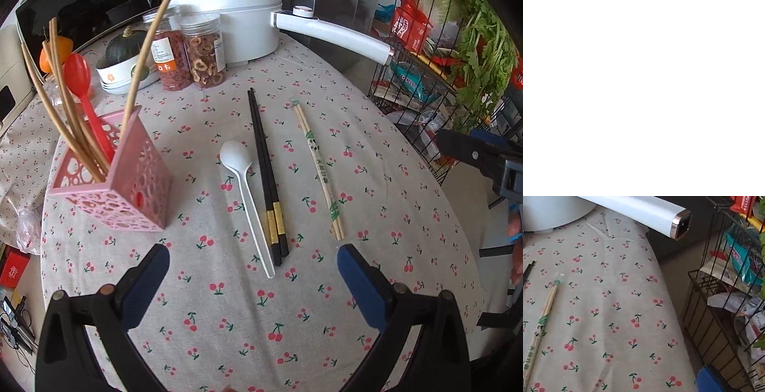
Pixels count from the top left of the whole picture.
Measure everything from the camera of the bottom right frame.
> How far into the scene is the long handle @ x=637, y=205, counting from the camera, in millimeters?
252mm.
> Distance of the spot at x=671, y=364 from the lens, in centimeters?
22.1cm.
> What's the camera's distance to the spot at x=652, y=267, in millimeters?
323mm.
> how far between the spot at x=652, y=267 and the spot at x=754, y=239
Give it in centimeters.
15.9cm.
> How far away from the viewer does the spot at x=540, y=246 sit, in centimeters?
33.9cm.
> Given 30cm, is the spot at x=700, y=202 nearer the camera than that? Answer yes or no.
No.
